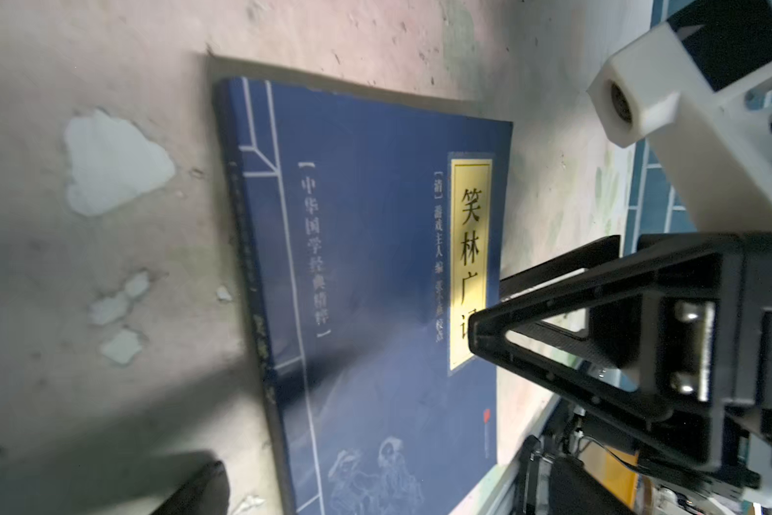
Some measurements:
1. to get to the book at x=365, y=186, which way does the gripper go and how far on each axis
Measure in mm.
left 6, then up 66, then forward 47
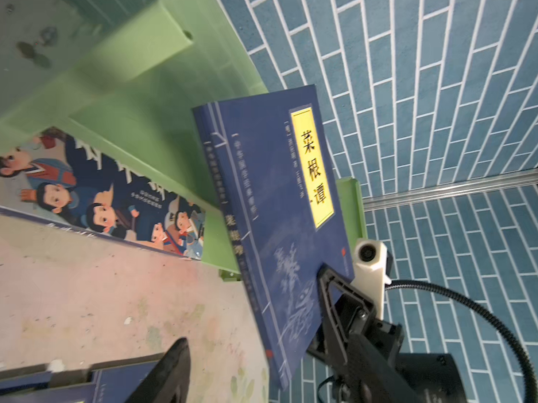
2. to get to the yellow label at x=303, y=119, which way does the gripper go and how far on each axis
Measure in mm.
right 32, then up 55, then forward 149
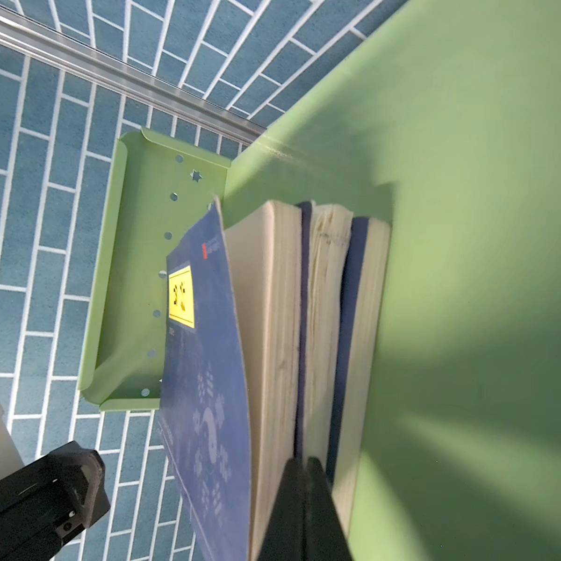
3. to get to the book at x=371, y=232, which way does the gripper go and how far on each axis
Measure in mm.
right 24, then up 59, then forward 35
